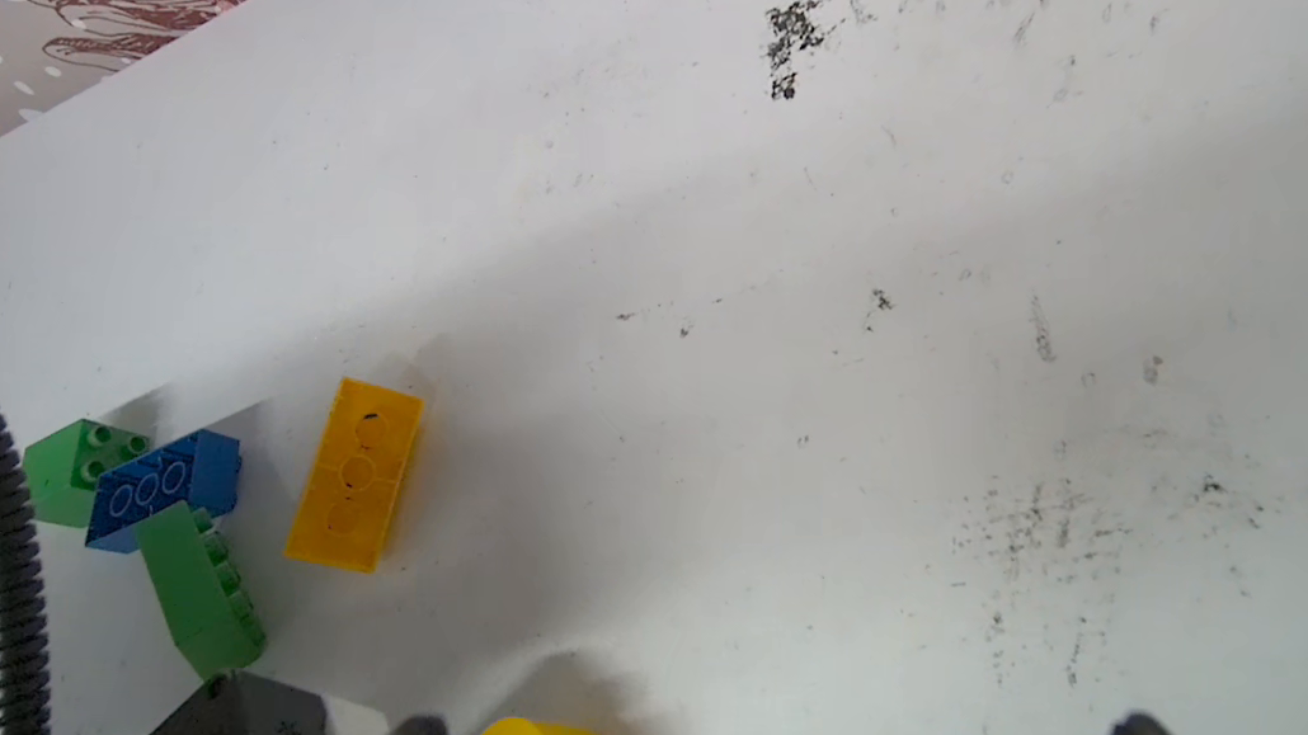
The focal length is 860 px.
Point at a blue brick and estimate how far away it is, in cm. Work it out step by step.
Pixel: (193, 469)
Opposite edges: (88, 521), (238, 462)
Apparent span = sqrt((238 - 88)^2 + (521 - 462)^2) = 161 px
Real span: about 7.3 cm
Depth = focal length * real span / apparent span = 860 * 7.3 / 161 = 39.0 cm
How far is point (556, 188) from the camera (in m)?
0.38
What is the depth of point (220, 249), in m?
0.46
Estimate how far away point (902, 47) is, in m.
0.34
